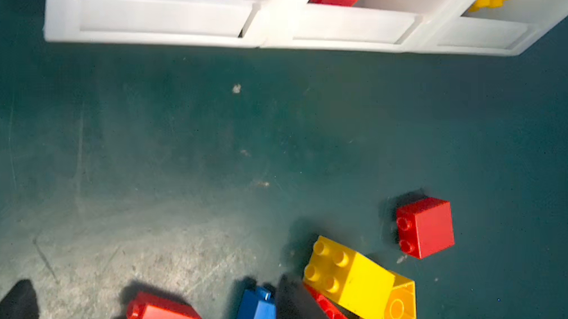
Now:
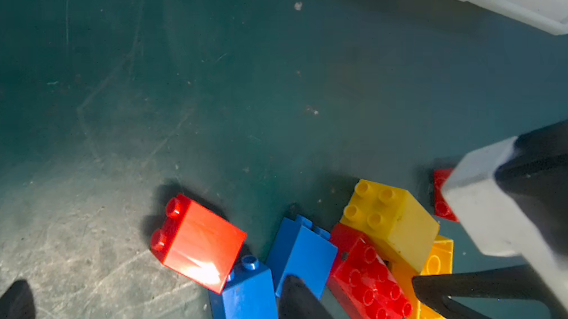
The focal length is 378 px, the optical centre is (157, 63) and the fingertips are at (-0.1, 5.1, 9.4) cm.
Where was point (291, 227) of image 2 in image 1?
[251, 300]
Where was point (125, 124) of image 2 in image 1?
[79, 238]
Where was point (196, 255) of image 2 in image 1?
out of view
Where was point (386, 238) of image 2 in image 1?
[339, 301]
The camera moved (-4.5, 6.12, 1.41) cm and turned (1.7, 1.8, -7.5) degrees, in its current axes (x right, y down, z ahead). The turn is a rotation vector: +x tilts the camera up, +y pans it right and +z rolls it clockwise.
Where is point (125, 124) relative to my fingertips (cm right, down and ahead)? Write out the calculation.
In image 1: (79, 238)
Lens distortion: small
Without the rotation = (79, 238) rotated by (-1.7, -1.8, 7.5) degrees = (42, 240)
Shift in y = 240 - 124 = 116 px
Pixels from centre = 240 - 63 = 177 px
Depth = (focal length × move down - pixels from centre × move ahead) / shift = (378 × 6.12 - 177 × 1.41) / 116 = (2313.36 - 249.57) / 116 = 2063.79 / 116 = 17.8 cm
Right of the camera ≈ -1.5 cm
Down from the camera ≈ 2.7 cm
From the fingertips = (right, down, depth) - fingertips = (-1.5, 2.7, 17.8) - (-0.1, 5.1, 9.4) = (-1.4, -2.4, 8.4) cm
Between the fingers? no
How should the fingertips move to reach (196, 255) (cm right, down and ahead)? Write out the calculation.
In image 1: out of view, so can't triangulate
Depth ≈ 18.5 cm
Right of the camera ≈ 1.9 cm
Down from the camera ≈ 8.7 cm
From the fingertips = (right, down, depth) - fingertips = (1.9, 8.7, 18.5) - (-0.1, 5.1, 9.4) = (2.0, 3.6, 9.1) cm
Between the fingers? no
